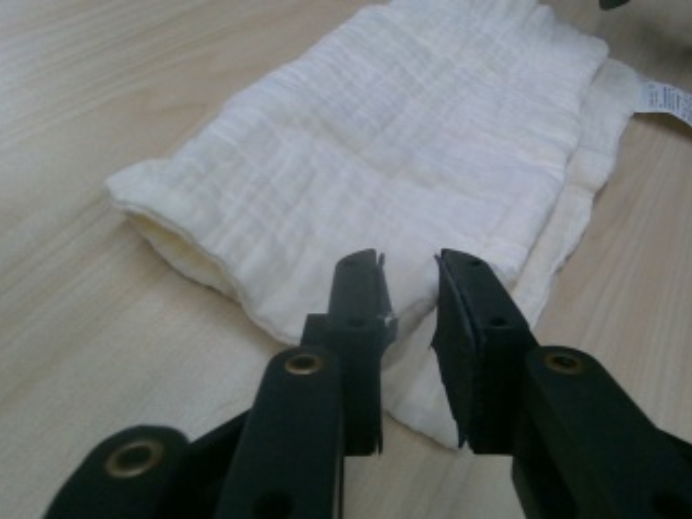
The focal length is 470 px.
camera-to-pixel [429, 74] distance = 22.8 cm
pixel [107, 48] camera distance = 20.9 cm
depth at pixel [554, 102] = 23.7 cm
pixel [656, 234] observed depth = 21.2 cm
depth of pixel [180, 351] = 14.3 cm
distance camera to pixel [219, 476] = 6.2 cm
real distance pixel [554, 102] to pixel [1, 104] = 24.5 cm
